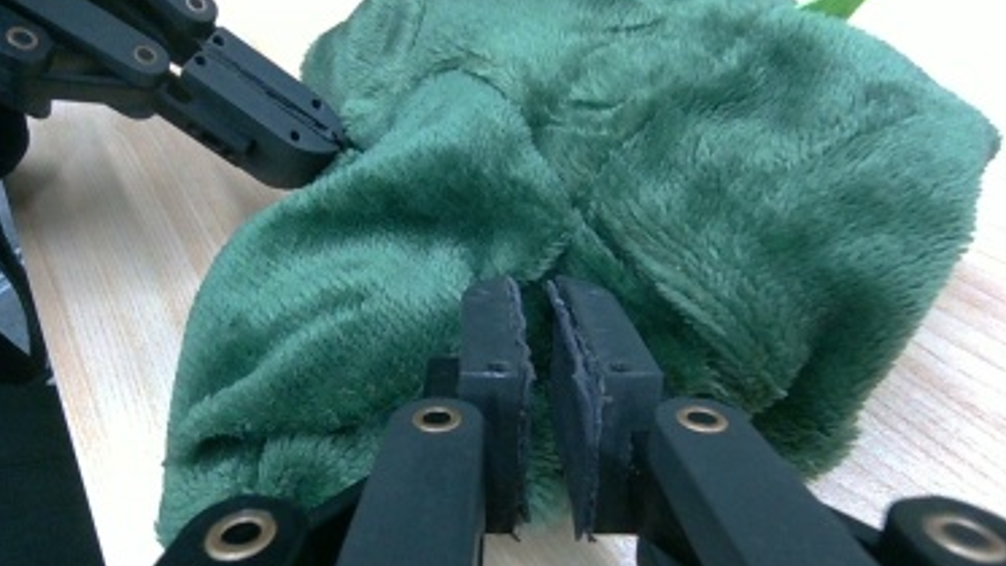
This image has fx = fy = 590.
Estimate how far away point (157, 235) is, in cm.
20.6
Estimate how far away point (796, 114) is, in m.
0.104
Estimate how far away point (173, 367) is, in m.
0.172
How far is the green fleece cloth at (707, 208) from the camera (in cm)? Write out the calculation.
Physical span ≈ 13.4 cm
Opposite edges: (219, 258), (976, 182)
Span in pixels = sqrt((976 - 219)^2 + (258 - 182)^2) = 761 px
Depth = focal length * physical span / span in pixels = 590 * 13.4 / 761 = 10.4 cm
